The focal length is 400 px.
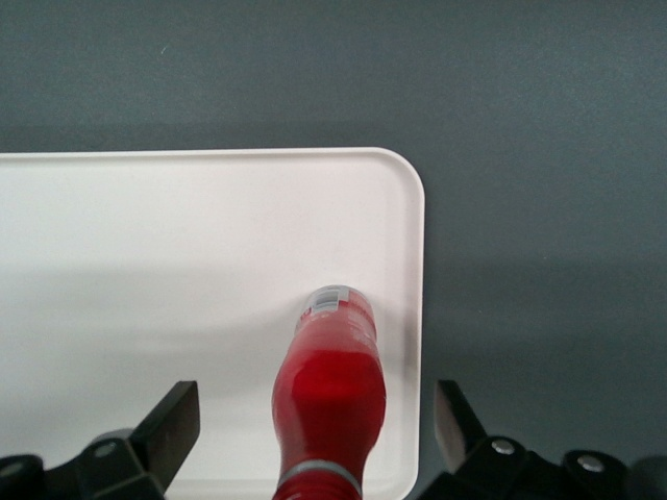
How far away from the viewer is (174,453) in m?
0.12

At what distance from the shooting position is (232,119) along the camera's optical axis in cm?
26.8

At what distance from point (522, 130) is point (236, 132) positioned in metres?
0.19

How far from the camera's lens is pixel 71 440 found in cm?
30.6

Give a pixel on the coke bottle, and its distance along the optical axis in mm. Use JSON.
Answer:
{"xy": [330, 374], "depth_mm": 150}

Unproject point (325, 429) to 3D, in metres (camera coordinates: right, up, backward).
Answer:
(-0.004, -0.060, -0.133)

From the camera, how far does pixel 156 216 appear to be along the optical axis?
277mm

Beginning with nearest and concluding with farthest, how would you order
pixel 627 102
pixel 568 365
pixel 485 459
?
pixel 485 459
pixel 627 102
pixel 568 365

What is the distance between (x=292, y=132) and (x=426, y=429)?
24.1 cm

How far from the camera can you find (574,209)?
0.28 m

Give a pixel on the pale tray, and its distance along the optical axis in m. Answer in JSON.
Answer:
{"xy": [156, 239], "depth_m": 0.280}

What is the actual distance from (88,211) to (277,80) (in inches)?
6.28

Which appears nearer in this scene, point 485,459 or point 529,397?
point 485,459

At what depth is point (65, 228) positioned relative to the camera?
0.915ft

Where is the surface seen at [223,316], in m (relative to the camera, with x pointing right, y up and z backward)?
(-0.083, -0.047, -0.289)

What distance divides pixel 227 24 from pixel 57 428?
321mm

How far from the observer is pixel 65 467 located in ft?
0.32

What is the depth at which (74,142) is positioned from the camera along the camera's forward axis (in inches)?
10.65

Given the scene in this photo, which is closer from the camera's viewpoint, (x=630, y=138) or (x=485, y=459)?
(x=485, y=459)
